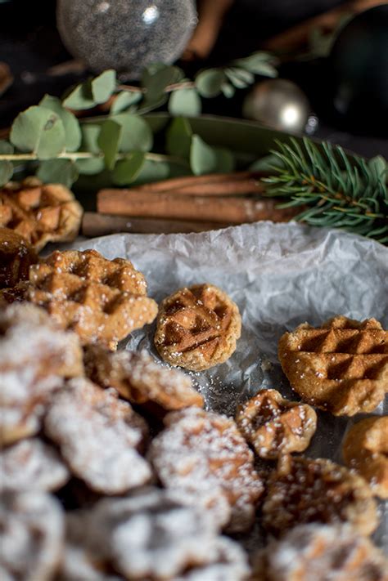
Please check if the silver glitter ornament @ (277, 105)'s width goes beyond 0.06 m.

no

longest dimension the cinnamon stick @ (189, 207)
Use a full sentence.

The estimated length of the cinnamon stick @ (189, 207) is 0.081 m.

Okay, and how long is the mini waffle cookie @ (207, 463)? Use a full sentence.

The length of the mini waffle cookie @ (207, 463) is about 0.041 m.

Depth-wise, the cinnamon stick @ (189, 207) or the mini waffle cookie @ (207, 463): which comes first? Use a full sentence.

Of the cinnamon stick @ (189, 207) and the mini waffle cookie @ (207, 463), the shallower in depth is the mini waffle cookie.

